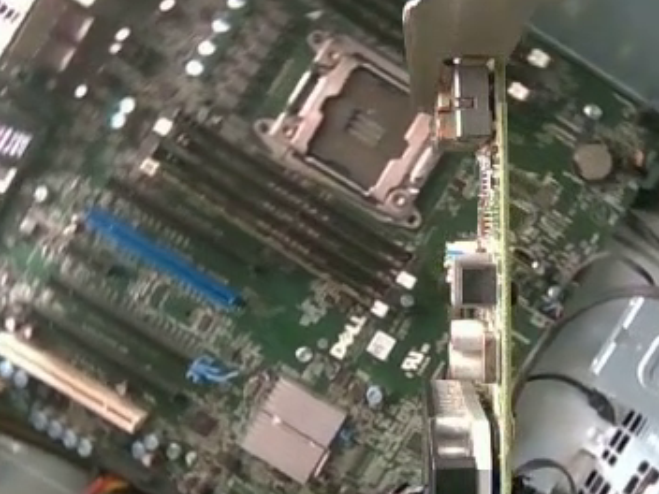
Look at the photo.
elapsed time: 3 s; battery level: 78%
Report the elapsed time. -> 3 s
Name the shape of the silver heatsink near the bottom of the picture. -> Roughly square
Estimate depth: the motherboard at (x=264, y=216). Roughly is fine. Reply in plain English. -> The distance between the lens and the motherboard at (x=264, y=216) is 405 mm.
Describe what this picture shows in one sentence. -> A green circuit board with an empty processor socket and several long slots lies inside a metal case, while another board is seen edge-on in front of it.
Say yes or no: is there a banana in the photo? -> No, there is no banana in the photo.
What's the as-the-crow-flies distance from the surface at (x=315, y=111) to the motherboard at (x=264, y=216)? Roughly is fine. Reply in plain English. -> The surface at (x=315, y=111) and the motherboard at (x=264, y=216) are 62 mm apart.
